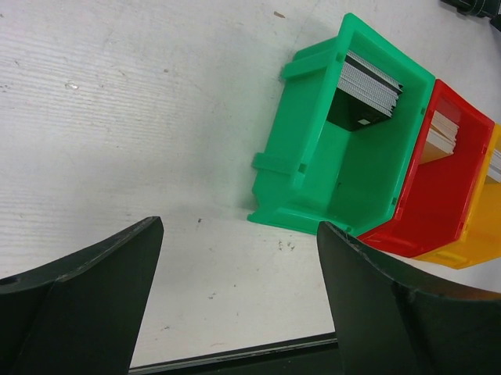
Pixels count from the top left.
Side of the red box at (428, 219) the gripper is on (as seen in the image): left
Looking at the gripper, you'd find the green box at (324, 172) off to the right in this shot.
